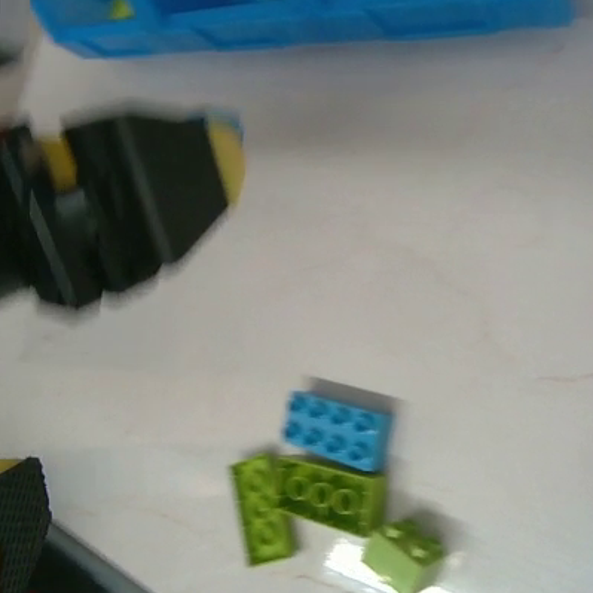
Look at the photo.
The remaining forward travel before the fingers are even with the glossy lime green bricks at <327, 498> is 17.0 centimeters.
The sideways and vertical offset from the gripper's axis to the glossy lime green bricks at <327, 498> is 0.1 centimeters to the left and 18.6 centimeters down.
